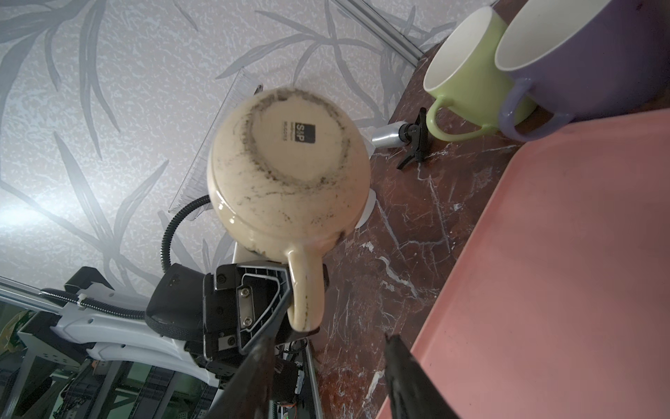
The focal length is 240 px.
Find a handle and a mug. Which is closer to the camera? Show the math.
Handle: at (559, 119), depth ≈ 20.2 cm
Mug: at (289, 163), depth ≈ 12.0 cm
Comparison: 12.0 < 20.2
Closer: mug
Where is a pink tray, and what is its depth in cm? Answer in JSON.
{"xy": [543, 339], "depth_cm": 16.7}
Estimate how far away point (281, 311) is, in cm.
16.0
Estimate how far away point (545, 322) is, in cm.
16.9
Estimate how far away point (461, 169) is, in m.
0.316
